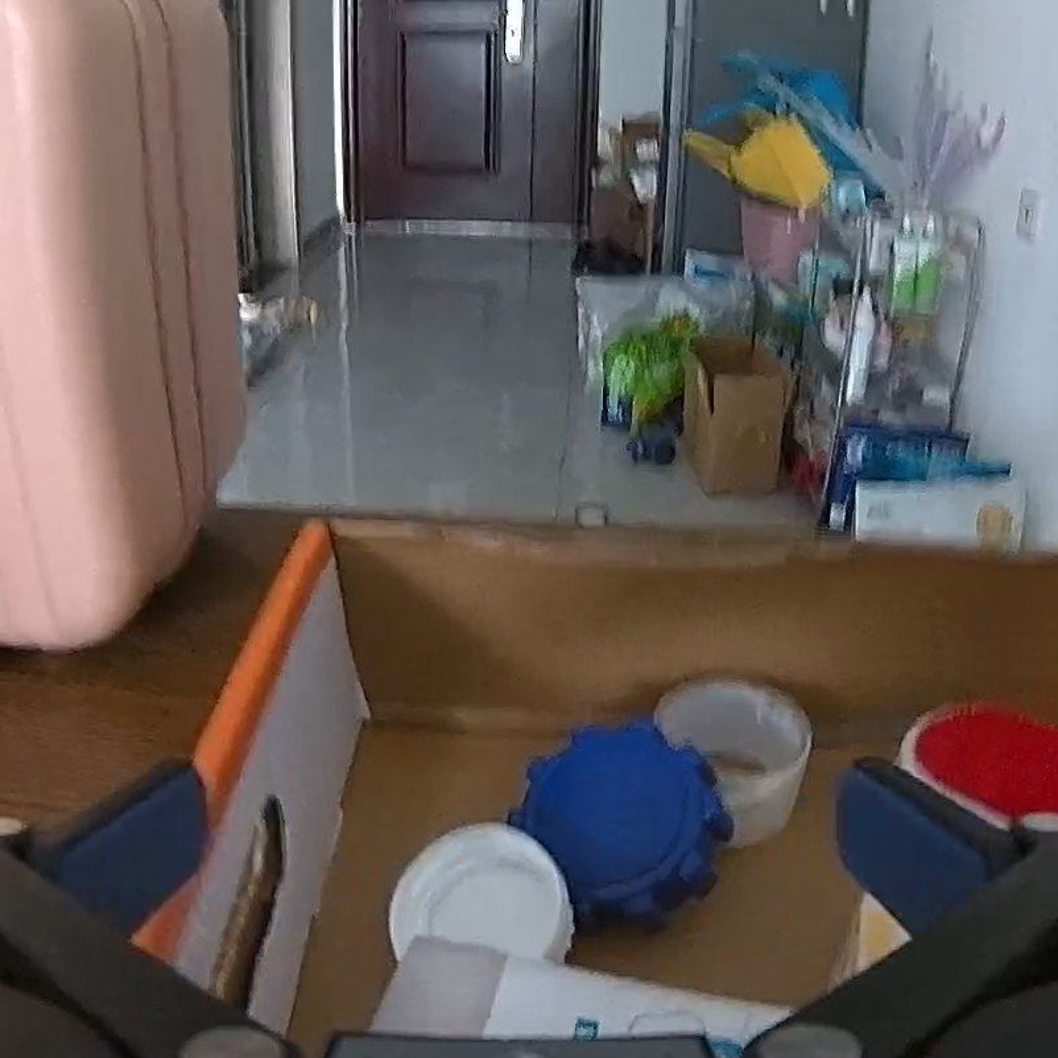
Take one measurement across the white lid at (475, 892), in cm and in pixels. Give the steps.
Physical size ≈ 3.9 cm
Edge pixels: (393, 892), (566, 892)
Size in pixels = 566 - 393 = 173 px
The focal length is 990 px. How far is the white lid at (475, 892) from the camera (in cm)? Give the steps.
Distance = focal length × physical size / size in pixels = 990 × 3.9 / 173 = 22.3 cm
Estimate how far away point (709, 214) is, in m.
2.775
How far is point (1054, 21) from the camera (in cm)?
135.2
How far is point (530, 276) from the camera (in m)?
3.848
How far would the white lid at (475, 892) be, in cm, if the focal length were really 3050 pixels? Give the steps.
Distance = focal length × physical size / size in pixels = 3050 × 3.9 / 173 = 68.8 cm
